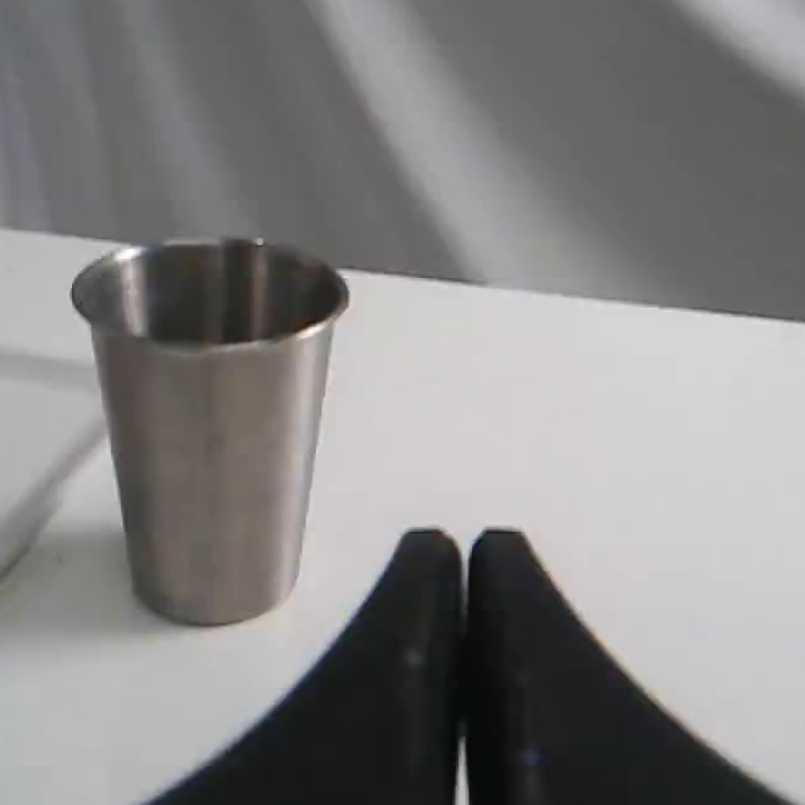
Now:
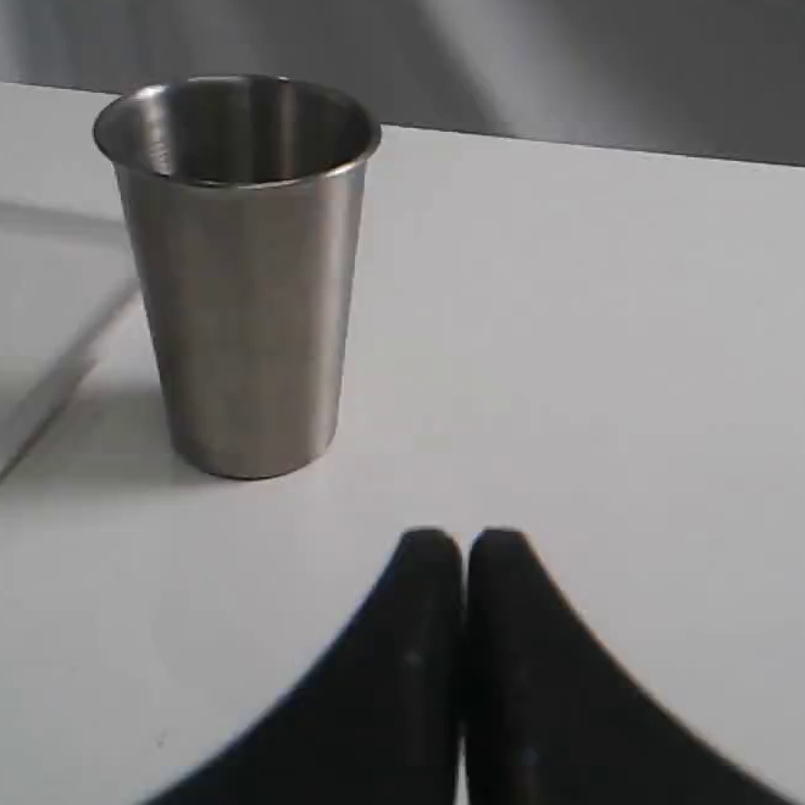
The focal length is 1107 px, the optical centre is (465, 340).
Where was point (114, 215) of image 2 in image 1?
[84, 361]
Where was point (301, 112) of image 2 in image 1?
[274, 276]
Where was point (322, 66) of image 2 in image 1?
[295, 207]
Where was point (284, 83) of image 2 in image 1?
[259, 247]
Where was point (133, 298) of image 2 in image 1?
[100, 443]
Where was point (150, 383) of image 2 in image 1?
[113, 529]
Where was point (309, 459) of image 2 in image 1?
[270, 606]
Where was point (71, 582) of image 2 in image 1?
[24, 736]
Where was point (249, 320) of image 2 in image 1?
[214, 471]
